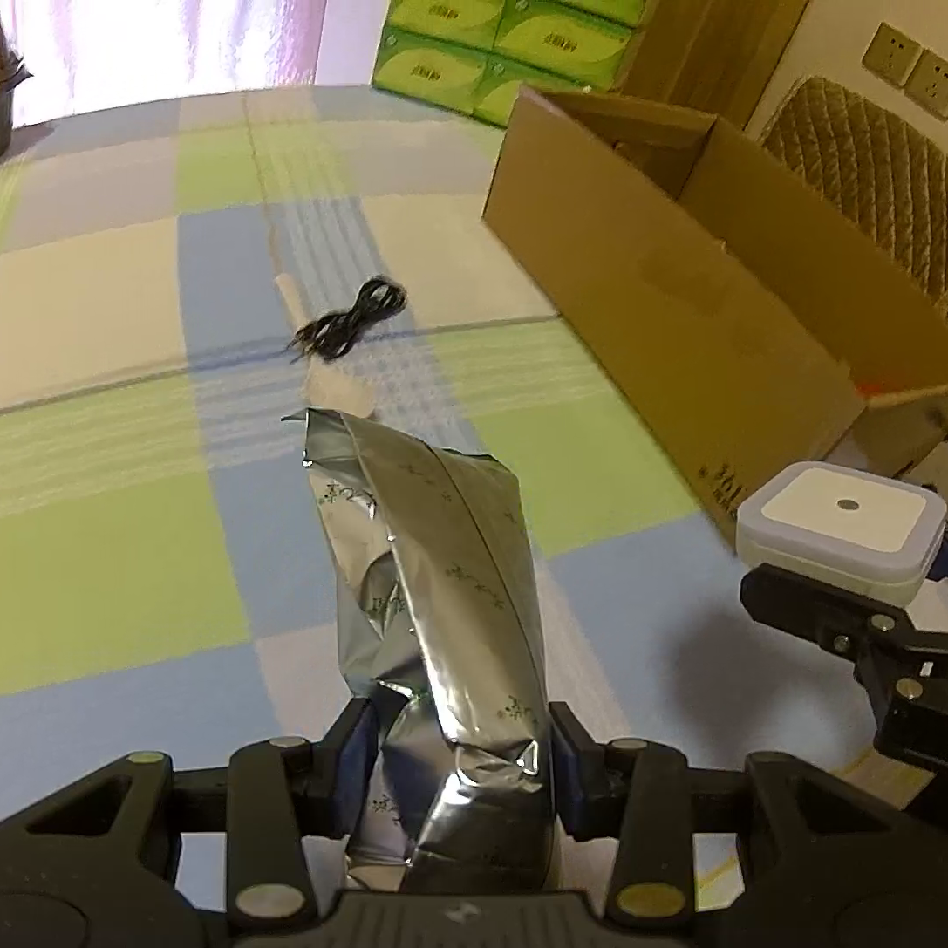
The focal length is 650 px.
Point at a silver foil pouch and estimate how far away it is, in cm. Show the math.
Pixel: (439, 639)
Edge pixels: (339, 658), (540, 636)
Size in the image = sqrt((540 - 339)^2 + (658 - 636)^2) = 202 px
Actual size: about 4.3 cm
Depth = focal length * actual size / size in the image = 650 * 4.3 / 202 = 13.8 cm
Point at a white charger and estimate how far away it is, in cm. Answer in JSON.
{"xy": [866, 533], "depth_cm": 16.6}
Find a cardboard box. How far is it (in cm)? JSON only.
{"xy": [760, 332], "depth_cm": 28.3}
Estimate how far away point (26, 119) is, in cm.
96.0
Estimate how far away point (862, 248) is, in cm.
38.3
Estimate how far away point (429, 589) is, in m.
0.129
